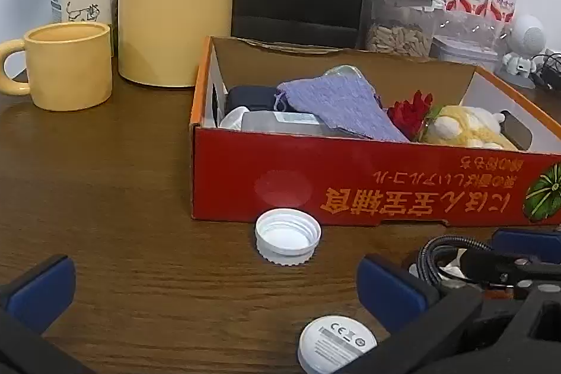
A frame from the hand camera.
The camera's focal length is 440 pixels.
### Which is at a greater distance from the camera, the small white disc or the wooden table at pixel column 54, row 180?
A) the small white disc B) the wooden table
B

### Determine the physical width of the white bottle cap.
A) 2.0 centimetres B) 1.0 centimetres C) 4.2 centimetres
C

